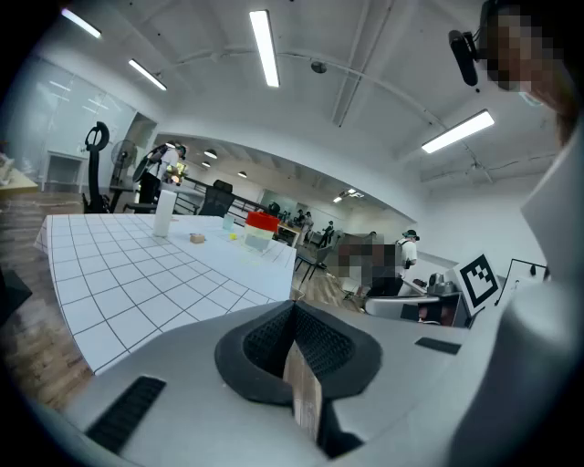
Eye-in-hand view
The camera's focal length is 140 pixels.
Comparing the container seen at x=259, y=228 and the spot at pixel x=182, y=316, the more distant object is the container seen at x=259, y=228.
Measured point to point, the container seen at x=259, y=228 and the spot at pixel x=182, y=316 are fifty-seven centimetres apart.
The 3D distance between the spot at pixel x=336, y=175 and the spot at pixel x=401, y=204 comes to one hundred sixty-eight centimetres.
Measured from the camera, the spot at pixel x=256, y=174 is five hundred centimetres away.
